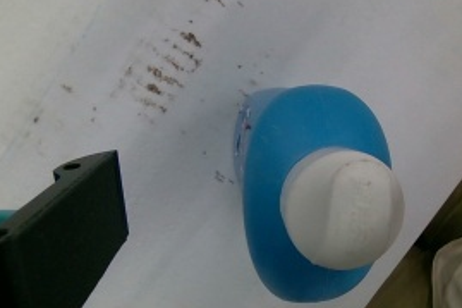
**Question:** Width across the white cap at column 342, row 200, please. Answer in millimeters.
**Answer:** Just about 32 millimeters.

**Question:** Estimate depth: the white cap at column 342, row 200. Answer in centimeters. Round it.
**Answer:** 9 centimeters.

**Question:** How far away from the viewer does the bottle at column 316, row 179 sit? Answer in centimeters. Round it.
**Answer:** The camera is 10 centimeters from the bottle at column 316, row 179.

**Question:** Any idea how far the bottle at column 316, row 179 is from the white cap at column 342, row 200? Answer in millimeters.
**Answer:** Roughly 9 millimeters in a straight line.

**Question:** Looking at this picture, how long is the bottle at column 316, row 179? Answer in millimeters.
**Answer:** It measures roughly 73 millimeters.

